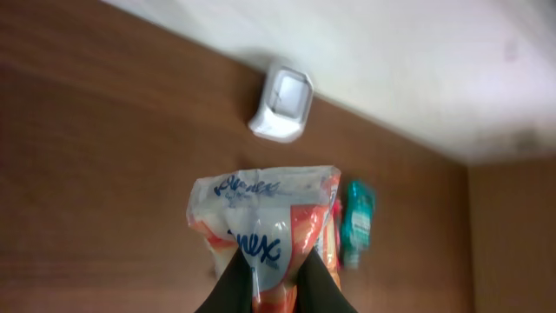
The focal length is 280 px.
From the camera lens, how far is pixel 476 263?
0.922 m

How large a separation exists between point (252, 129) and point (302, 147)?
0.131 m

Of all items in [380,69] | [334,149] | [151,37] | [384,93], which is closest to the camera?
[151,37]

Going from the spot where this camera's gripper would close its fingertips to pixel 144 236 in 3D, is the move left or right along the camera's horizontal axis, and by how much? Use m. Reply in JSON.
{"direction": "left", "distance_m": 0.207}

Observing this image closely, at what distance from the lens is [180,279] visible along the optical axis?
1.472 feet

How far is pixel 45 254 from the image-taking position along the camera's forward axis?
0.367 meters

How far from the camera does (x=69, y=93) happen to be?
410mm

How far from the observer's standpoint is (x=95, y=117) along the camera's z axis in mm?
423

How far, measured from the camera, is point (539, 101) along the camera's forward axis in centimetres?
57.7

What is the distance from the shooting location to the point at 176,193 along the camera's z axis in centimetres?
46.8

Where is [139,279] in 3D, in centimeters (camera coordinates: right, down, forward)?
(-20.9, 18.3, 41.9)

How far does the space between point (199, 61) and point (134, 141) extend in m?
0.193

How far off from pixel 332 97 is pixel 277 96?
0.212m

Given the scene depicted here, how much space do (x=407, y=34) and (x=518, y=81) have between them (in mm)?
260

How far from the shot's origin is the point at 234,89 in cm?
56.0

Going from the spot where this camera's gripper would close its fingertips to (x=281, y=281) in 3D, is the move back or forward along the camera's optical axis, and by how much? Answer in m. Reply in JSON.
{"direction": "back", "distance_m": 0.019}

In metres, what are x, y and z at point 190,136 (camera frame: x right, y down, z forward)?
(-0.156, -0.037, 0.497)

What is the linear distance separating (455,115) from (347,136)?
0.262m

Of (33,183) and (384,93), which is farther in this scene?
(384,93)

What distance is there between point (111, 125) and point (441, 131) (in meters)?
0.787

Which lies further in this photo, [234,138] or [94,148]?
[234,138]

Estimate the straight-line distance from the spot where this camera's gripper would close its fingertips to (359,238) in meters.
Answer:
0.576

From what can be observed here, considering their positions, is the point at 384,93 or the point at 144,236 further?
the point at 384,93

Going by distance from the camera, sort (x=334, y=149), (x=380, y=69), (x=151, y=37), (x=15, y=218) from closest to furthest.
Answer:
1. (x=15, y=218)
2. (x=151, y=37)
3. (x=380, y=69)
4. (x=334, y=149)

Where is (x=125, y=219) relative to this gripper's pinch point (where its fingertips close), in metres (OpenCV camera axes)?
(-0.231, 0.060, 0.327)

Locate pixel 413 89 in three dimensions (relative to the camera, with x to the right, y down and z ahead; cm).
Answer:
(28.7, -14.3, 59.9)

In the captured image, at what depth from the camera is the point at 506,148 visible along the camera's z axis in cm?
81.9
